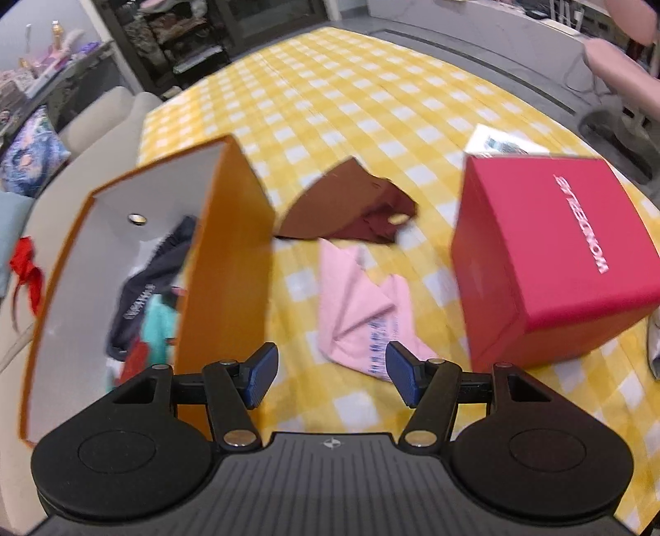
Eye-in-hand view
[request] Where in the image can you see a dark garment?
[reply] (152, 280)
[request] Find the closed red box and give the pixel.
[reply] (553, 256)
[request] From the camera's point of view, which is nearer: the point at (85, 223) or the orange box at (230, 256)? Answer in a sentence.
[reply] The orange box at (230, 256) is closer to the camera.
